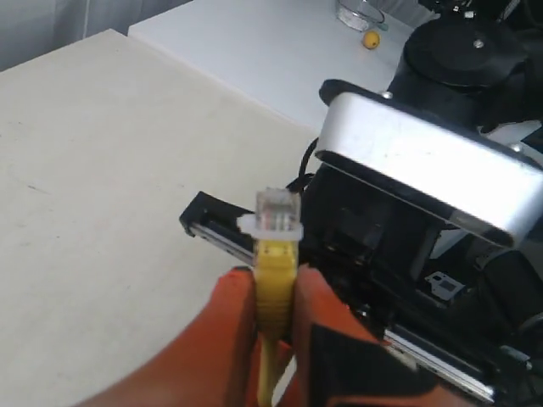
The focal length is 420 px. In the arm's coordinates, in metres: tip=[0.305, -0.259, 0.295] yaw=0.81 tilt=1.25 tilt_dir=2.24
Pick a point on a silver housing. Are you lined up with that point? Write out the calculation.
Silver housing: at (424, 166)
Spot straight below the gripper: (276, 295)
Error right in the picture ≈ 0.060 m
Error up in the picture ≈ 0.069 m
Picture right, in the arm's axes = (cos(yaw), sin(yaw)) = (cos(0.81), sin(0.81)) = (0.689, 0.724)
Picture up, in the arm's axes = (-sin(yaw), cos(yaw)) = (-0.724, 0.689)
Move = error right × picture right + error up × picture up = 0.060 × (0.689, 0.724) + 0.069 × (-0.724, 0.689) = (-0.009, 0.091) m
Target = tip + move = (0.305, -0.259) + (-0.009, 0.091) = (0.296, -0.168) m
Length of the move = √((-0.009)² + 0.091²) = 0.091 m
Lined up (within 0.02 m)? 0.091 ≥ 0.02, so no
